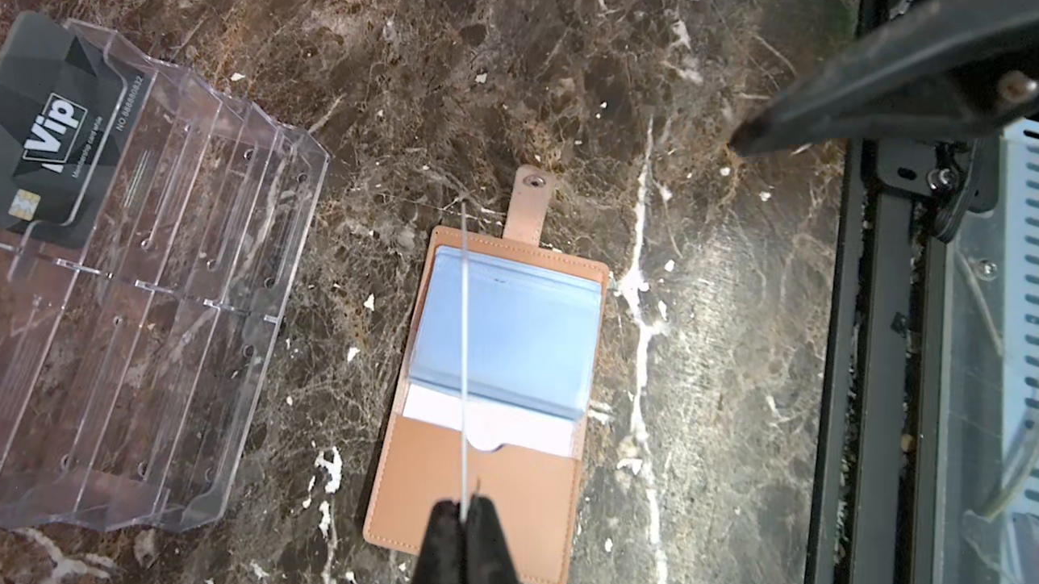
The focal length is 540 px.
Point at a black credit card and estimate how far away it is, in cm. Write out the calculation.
Position in the image: (28, 172)
Edges: (4, 227), (92, 45)
Apparent size = sqrt((92 - 4)^2 + (227 - 45)^2) = 202 px
Actual size ≈ 8.5 cm
Distance = focal length * actual size / apparent size = 540 * 8.5 / 202 = 22.7 cm
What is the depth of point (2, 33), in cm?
36.1
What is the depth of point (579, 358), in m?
0.294
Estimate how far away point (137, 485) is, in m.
0.289
